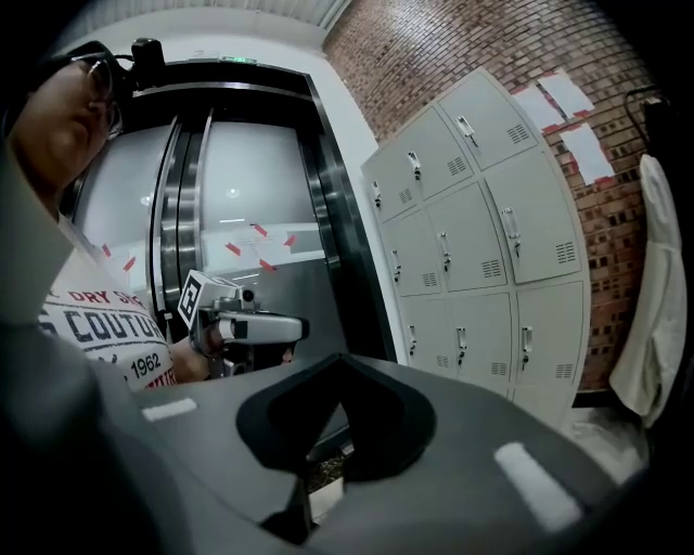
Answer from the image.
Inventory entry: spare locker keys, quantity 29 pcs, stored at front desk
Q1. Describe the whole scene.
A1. A person in glasses and a white printed T-shirt stands on the left, holding a device with a black-and-white marker on it. Behind them are dark-framed double doors with pale panels, and to the right a bank of grey metal lockers stands against a brick wall. Sheets of paper are taped to the bricks, and a pale cloth hangs at the far right.

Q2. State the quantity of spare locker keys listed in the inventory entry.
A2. 29 pcs

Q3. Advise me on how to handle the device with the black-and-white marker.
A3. Hold it firmly by its body and keep your fingers off the marker so that it stays clean and visible.

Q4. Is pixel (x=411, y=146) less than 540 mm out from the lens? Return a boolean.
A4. false

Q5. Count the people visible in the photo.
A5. There is one person visible, at the left side.

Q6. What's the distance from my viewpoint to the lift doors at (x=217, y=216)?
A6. 731 mm

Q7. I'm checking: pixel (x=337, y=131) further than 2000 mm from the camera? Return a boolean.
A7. false

